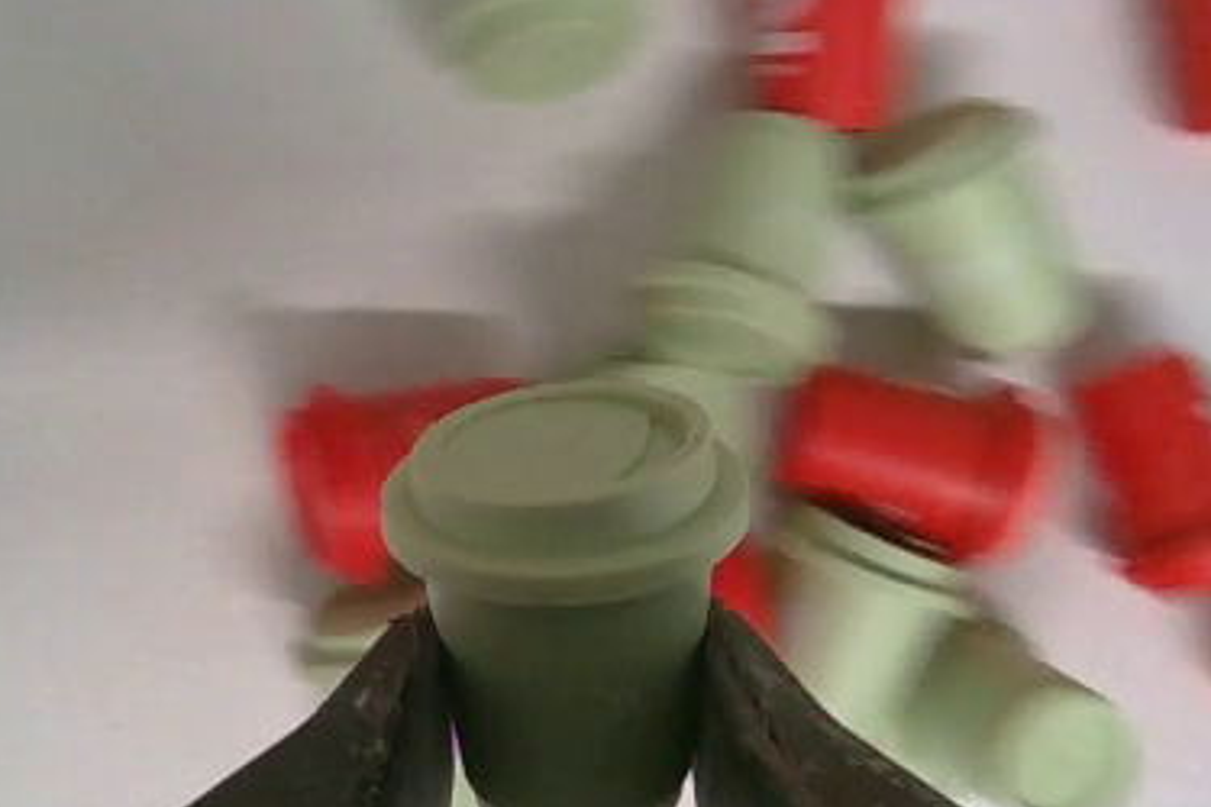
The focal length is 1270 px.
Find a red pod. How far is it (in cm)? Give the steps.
Pixel: (954, 469)
Opposite edges: (778, 448), (1048, 482)
Apparent size = sqrt((1048 - 778)^2 + (482 - 448)^2) = 272 px
Physical size: about 4.8 cm
Distance = focal length * physical size / apparent size = 1270 * 4.8 / 272 = 22.4 cm
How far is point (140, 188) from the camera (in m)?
0.238
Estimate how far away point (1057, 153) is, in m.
0.260
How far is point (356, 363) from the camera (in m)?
0.243
